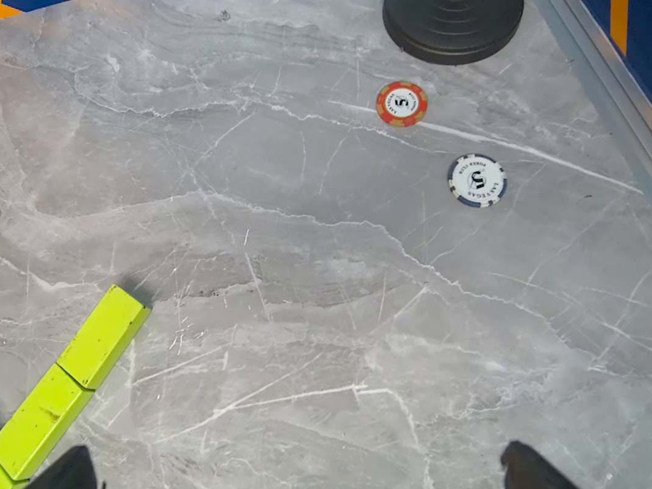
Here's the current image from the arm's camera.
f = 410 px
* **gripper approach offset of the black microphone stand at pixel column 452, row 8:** 12.7 inches.
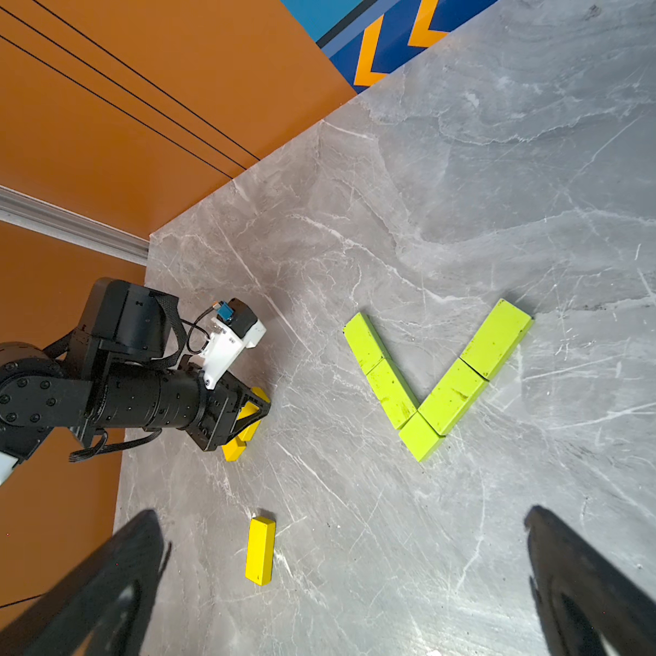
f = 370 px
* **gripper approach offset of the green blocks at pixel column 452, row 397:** 7.9 inches.
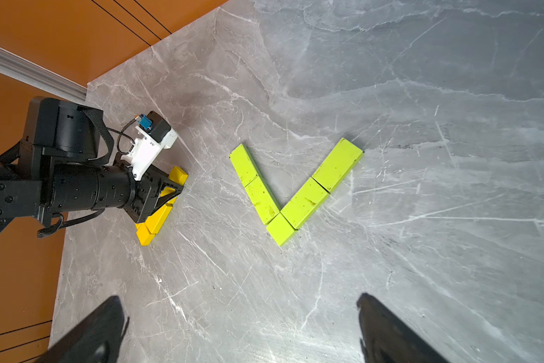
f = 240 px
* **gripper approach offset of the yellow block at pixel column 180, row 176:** 13.0 inches.
